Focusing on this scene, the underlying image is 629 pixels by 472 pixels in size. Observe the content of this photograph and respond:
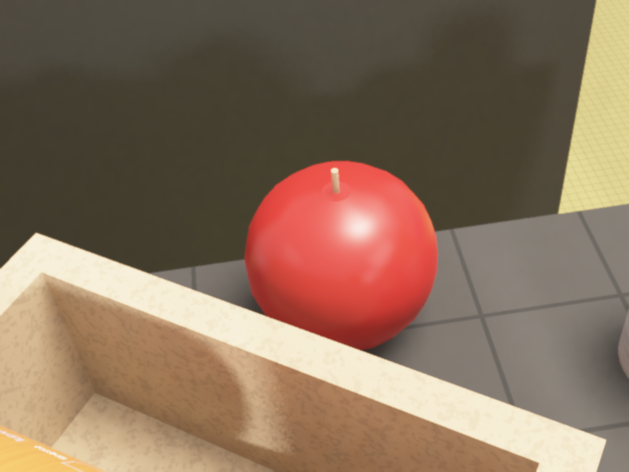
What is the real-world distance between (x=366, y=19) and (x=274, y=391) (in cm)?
44.9

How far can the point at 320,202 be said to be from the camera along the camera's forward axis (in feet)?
1.036

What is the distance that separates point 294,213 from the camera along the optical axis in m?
0.316

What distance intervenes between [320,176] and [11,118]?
17.27 inches

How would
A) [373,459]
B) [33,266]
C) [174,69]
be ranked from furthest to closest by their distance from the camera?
[174,69] > [33,266] > [373,459]

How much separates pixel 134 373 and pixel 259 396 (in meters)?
0.059

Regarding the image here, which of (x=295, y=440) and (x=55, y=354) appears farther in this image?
(x=55, y=354)

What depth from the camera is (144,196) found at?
76.1 centimetres

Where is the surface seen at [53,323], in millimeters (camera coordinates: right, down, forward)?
(-93, 31, 308)

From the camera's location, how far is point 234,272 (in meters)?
0.389

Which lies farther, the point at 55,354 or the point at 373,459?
the point at 55,354

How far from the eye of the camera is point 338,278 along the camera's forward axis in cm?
30.7

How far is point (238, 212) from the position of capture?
78.9 cm

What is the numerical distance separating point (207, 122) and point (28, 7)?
6.50 inches

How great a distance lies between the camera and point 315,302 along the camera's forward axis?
1.019ft

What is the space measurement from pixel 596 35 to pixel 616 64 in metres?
0.114

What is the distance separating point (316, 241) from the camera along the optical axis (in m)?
0.309

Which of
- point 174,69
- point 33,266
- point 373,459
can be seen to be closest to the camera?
point 373,459

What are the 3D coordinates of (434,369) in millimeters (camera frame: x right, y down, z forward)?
(48, 53, 345)

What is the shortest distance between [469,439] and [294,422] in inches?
2.57

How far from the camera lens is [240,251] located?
2.706ft

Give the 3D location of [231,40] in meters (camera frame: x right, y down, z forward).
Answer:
(-0.063, -0.149, 0.662)

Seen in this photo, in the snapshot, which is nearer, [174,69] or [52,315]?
[52,315]
